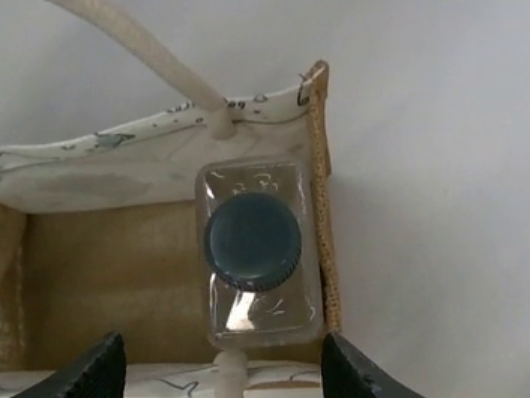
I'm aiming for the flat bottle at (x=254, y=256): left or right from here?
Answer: Right.
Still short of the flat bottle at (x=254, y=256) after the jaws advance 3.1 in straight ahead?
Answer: No.
